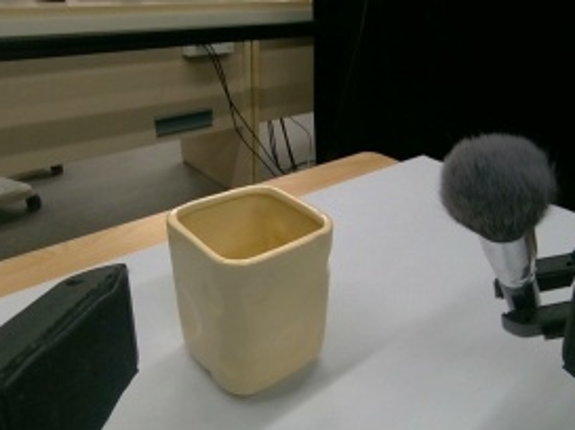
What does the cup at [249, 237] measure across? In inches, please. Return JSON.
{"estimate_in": 3.8}
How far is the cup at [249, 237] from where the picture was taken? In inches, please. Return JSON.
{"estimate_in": 13.0}
